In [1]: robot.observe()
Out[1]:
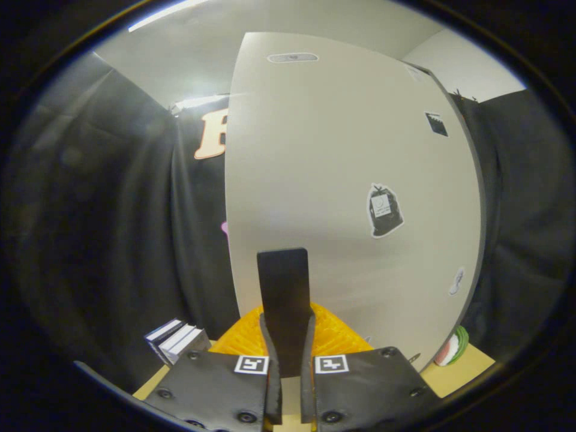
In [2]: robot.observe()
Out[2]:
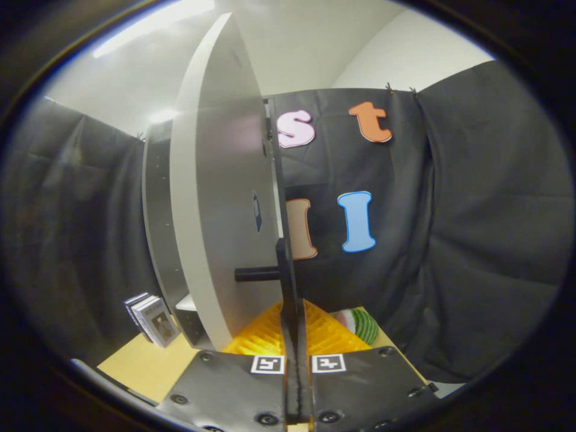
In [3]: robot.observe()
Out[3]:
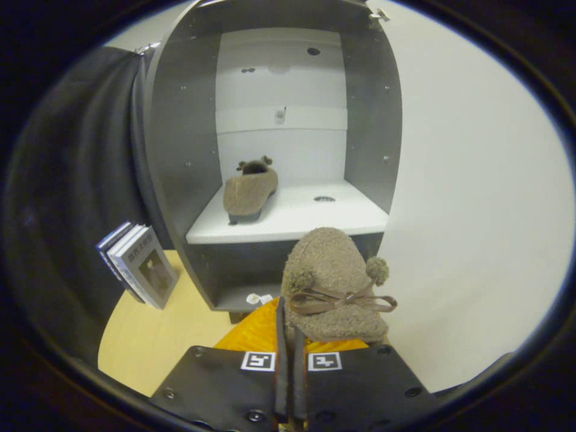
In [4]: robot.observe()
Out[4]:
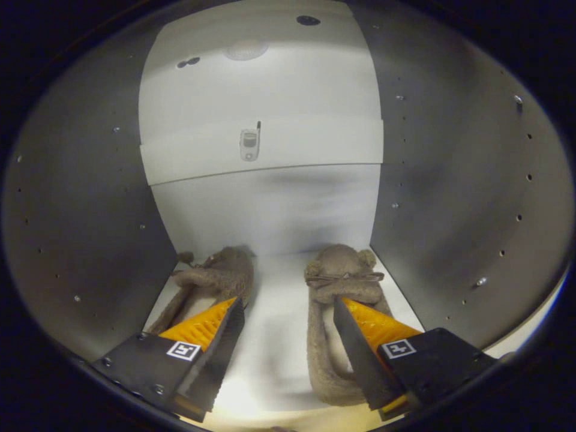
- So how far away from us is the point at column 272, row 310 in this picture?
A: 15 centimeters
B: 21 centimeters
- B: 21 centimeters
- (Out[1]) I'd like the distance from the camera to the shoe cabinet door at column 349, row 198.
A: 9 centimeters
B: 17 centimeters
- B: 17 centimeters
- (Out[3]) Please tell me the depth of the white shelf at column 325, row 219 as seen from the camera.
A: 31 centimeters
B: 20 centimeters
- A: 31 centimeters
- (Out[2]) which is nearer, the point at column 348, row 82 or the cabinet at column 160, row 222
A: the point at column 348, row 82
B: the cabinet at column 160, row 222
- B: the cabinet at column 160, row 222
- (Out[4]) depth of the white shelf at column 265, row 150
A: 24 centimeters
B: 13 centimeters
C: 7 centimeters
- A: 24 centimeters
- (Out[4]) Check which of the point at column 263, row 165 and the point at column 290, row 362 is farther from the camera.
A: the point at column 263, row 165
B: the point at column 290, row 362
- A: the point at column 263, row 165
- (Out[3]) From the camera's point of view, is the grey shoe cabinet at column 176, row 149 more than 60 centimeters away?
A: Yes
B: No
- B: No
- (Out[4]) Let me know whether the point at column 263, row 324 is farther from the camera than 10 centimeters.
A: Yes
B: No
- A: Yes
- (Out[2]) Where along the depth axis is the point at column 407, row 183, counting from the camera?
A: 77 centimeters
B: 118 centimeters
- A: 77 centimeters
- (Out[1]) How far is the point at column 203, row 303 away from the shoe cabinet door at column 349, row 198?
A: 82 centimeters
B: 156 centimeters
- A: 82 centimeters
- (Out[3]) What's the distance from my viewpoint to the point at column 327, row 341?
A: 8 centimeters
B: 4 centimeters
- A: 8 centimeters
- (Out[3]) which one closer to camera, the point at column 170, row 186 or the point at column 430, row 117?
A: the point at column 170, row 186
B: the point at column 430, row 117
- B: the point at column 430, row 117
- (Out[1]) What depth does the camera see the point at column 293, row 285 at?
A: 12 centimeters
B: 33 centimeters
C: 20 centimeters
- A: 12 centimeters
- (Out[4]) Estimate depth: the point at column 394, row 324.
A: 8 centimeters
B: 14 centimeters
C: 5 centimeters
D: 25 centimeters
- A: 8 centimeters
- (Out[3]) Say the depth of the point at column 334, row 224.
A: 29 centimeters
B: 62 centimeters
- A: 29 centimeters
